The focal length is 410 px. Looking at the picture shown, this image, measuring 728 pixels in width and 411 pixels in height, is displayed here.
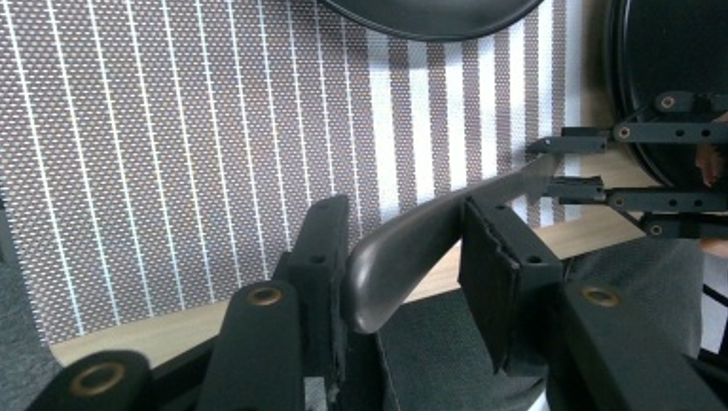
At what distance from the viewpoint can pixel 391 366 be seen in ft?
1.221

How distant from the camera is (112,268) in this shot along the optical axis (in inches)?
6.76

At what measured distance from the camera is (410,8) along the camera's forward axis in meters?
0.188

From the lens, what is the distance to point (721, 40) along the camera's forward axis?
295mm

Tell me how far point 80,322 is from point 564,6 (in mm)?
304

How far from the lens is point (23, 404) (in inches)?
28.67

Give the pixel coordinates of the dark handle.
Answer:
(419,243)

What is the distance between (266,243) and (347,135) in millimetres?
66

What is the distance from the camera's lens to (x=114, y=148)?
6.52 inches

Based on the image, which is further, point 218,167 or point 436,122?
point 436,122

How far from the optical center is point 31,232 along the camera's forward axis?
0.158m

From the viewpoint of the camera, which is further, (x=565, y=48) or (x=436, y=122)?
(x=565, y=48)

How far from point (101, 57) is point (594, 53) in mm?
277

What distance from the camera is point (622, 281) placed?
17.93 inches

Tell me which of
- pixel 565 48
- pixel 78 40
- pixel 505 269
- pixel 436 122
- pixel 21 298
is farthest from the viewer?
pixel 21 298

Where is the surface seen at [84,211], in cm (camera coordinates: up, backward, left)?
(-0.2, -16.5, 11.2)

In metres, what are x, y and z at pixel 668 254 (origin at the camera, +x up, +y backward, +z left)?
(-0.055, -0.453, -0.340)

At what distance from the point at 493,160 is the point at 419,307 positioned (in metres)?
0.155
